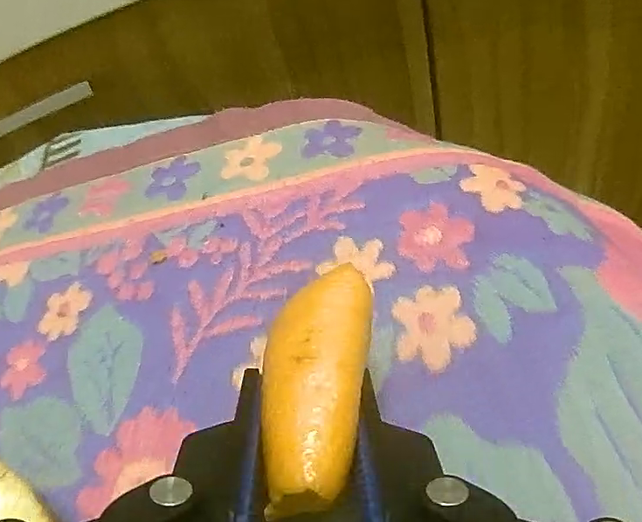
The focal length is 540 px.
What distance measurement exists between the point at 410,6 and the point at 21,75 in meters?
0.266

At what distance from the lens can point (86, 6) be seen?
275mm

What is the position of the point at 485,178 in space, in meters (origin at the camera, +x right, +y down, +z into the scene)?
(0.063, -0.032, 0.199)

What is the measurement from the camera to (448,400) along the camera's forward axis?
5.69 inches

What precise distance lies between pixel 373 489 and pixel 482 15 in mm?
357

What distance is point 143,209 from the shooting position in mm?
237

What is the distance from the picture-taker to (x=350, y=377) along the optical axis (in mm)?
118

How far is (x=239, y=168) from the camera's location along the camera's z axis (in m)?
0.237

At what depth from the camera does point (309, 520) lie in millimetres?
131

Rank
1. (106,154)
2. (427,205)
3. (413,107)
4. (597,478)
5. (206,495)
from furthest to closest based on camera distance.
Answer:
(413,107), (106,154), (427,205), (597,478), (206,495)

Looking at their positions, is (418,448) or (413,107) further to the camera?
(413,107)

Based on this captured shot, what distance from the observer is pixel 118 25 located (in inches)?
11.69

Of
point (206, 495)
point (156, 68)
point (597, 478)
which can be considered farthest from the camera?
point (156, 68)

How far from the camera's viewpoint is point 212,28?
317 millimetres

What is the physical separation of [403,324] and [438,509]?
3.55 inches

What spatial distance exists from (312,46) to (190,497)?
1.060 ft

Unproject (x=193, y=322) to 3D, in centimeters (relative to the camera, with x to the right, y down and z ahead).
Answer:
(-4.5, 2.2, 18.5)

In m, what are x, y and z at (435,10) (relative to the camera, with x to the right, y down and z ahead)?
(0.080, -0.174, 0.341)

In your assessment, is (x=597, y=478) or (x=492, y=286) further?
(x=492, y=286)

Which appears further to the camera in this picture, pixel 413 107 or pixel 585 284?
pixel 413 107

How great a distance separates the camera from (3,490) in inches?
4.98

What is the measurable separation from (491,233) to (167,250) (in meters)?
0.126

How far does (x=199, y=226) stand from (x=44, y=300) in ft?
0.255
